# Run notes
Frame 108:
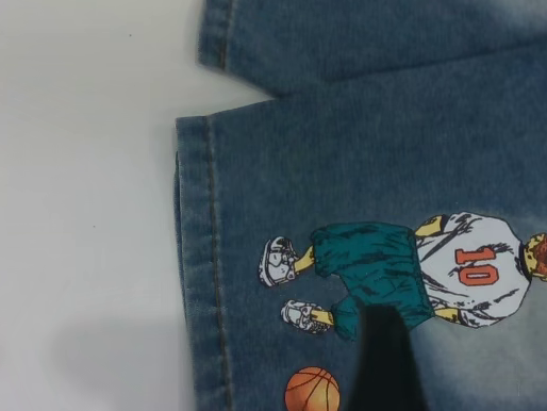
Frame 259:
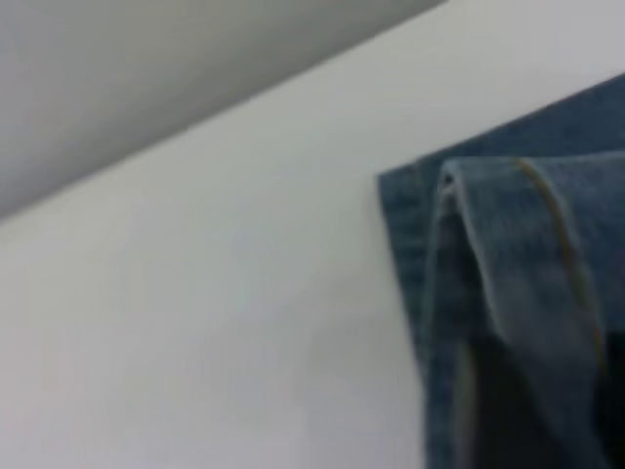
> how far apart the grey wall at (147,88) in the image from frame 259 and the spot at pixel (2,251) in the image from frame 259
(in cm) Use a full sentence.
The spot at pixel (2,251) in the image from frame 259 lies at a distance from the grey wall at (147,88) in the image from frame 259 of about 12.3 cm.
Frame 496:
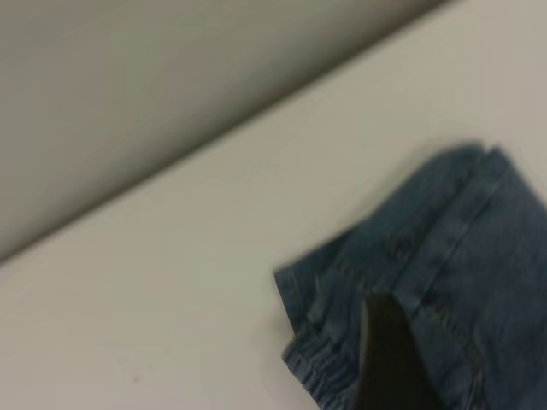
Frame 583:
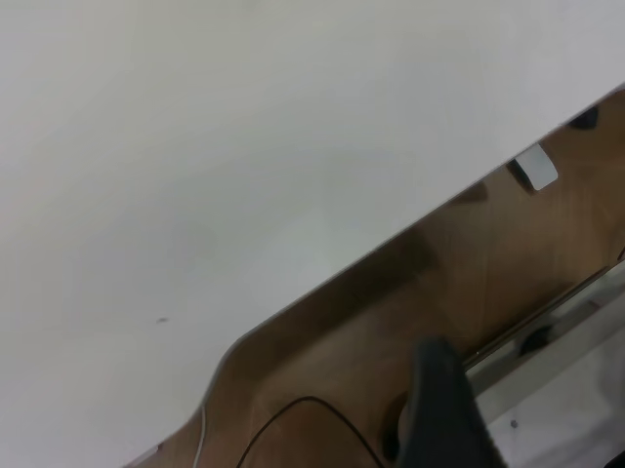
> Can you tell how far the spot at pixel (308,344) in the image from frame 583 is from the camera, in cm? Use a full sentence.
The camera sees the spot at pixel (308,344) in the image from frame 583 at a depth of 123.1 cm.
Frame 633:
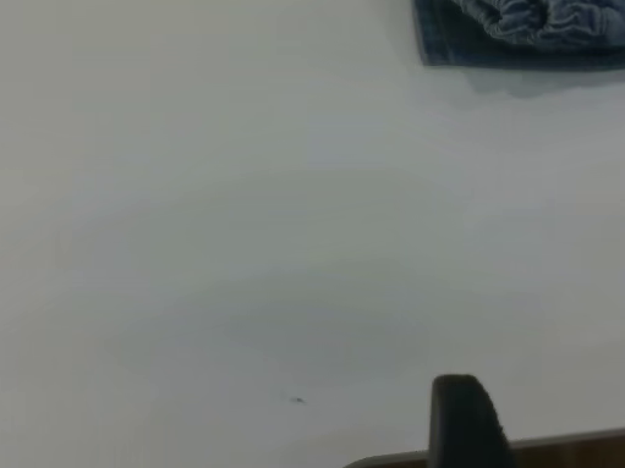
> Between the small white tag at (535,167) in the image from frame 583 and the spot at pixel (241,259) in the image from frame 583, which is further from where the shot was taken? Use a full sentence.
Looking at the spot at pixel (241,259) in the image from frame 583 and the small white tag at (535,167) in the image from frame 583, the one further back is the small white tag at (535,167) in the image from frame 583.
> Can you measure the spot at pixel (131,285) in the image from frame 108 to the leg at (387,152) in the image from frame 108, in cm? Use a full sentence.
The 3D distance between the spot at pixel (131,285) in the image from frame 108 and the leg at (387,152) in the image from frame 108 comes to 14.9 cm.
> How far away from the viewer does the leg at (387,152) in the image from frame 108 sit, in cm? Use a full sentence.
The leg at (387,152) in the image from frame 108 lies at roughly 34.8 cm from the camera.
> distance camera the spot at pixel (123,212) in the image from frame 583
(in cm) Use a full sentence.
From the lens, the spot at pixel (123,212) in the image from frame 583 is about 37.3 cm away.
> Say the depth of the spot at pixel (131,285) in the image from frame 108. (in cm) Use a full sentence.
The spot at pixel (131,285) in the image from frame 108 is at a depth of 31.4 cm.
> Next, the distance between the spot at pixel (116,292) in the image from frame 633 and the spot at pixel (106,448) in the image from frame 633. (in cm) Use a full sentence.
A string stretched from the spot at pixel (116,292) in the image from frame 633 to the spot at pixel (106,448) in the image from frame 633 would measure 8.9 cm.
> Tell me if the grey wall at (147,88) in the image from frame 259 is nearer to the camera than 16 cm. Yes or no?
No.
